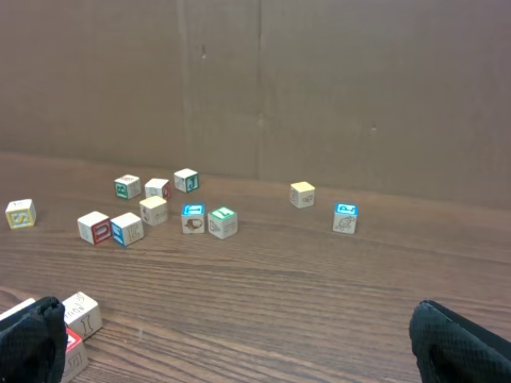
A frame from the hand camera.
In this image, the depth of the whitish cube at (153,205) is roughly 0.493 m.
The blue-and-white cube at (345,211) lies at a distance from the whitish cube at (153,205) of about 0.268 m.
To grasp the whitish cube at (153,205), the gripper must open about 0.038 m.
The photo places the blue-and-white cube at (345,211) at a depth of 0.469 m.
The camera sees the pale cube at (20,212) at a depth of 0.487 m.
